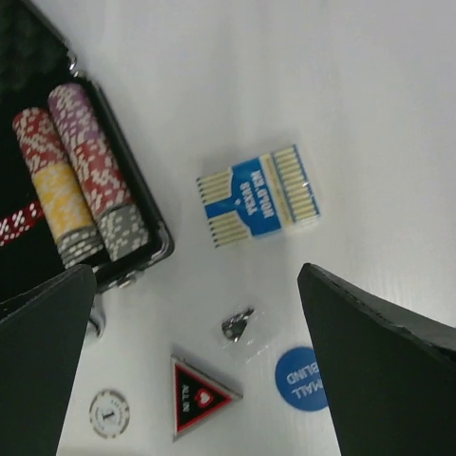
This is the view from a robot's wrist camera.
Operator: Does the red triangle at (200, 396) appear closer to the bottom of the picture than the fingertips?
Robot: Yes.
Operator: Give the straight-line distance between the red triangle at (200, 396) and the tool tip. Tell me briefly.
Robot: The gap between the jaw tips and the red triangle at (200, 396) is about 8.0 inches.
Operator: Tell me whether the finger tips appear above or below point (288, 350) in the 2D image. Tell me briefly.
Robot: In the 2D image, the finger tips are above point (288, 350).
